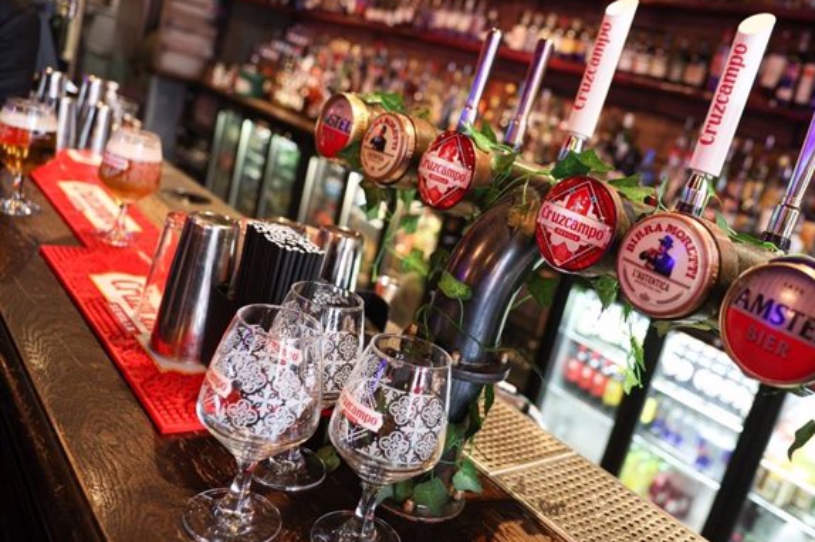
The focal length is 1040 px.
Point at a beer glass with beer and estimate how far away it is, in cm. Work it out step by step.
Pixel: (129, 175)
Edge pixels: (115, 246), (139, 129)
Apparent size = sqrt((139 - 115)**2 + (246 - 129)**2) = 119 px
Physical size ~ 15.1 cm
Distance from the camera = focal length * physical size / apparent size = 1040 * 15.1 / 119 = 132.0 cm
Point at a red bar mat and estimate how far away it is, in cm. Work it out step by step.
Pixel: (118, 334)
Edge pixels: (74, 247), (188, 432)
Apparent size = sqrt((188 - 74)**2 + (432 - 247)**2) = 217 px
Physical size ~ 22.8 cm
Distance from the camera = focal length * physical size / apparent size = 1040 * 22.8 / 217 = 109.3 cm
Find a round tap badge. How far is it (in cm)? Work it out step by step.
Pixel: (780, 324)
Edge pixels: (758, 266), (801, 383)
Apparent size = sqrt((801 - 758)**2 + (383 - 266)**2) = 125 px
Physical size ~ 8.9 cm
Distance from the camera = focal length * physical size / apparent size = 1040 * 8.9 / 125 = 74.0 cm
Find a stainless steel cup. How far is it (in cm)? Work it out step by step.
Pixel: (193, 284)
Edge pixels: (171, 358), (216, 213)
Apparent size = sqrt((216 - 171)**2 + (358 - 213)**2) = 152 px
Physical size ~ 14.9 cm
Distance from the camera = focal length * physical size / apparent size = 1040 * 14.9 / 152 = 101.9 cm
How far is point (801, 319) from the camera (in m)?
0.721
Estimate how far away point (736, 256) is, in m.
0.780
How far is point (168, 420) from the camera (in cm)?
91.2
